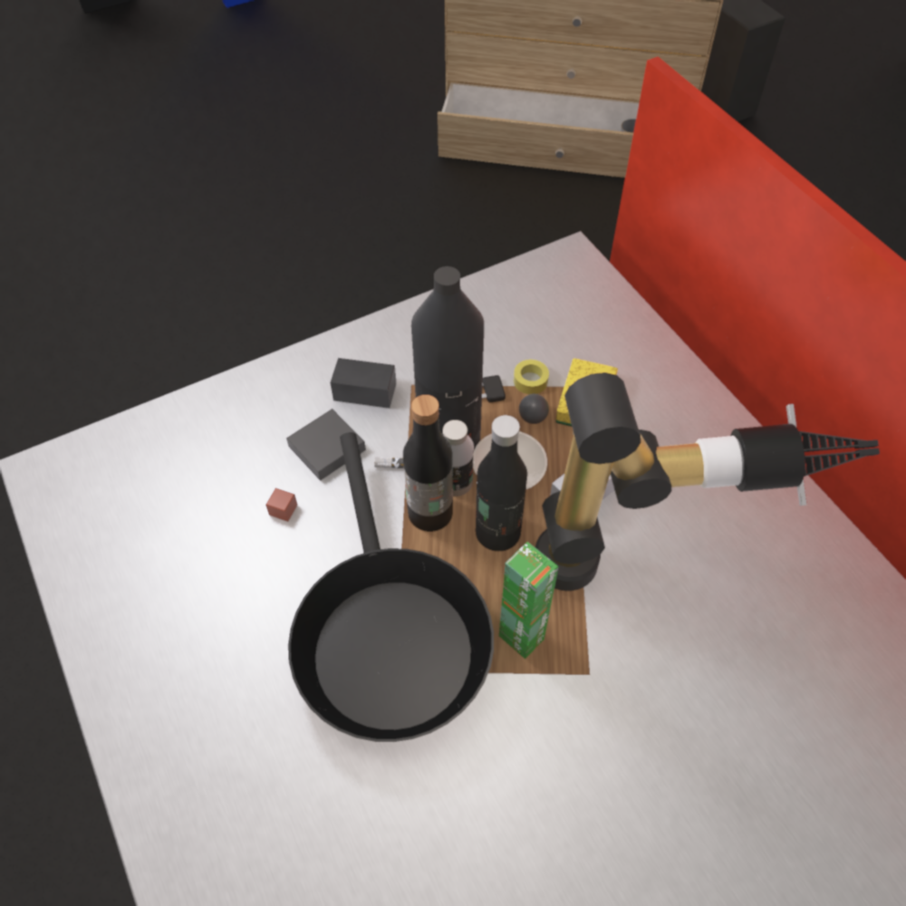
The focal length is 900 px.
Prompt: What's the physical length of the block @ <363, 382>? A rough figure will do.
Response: Approx. 0.1 metres.

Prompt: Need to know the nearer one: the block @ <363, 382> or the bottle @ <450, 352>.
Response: The bottle.

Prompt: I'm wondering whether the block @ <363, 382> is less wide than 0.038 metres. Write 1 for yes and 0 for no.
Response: 0

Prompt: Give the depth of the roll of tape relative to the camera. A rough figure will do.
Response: Approx. 1.3 metres.

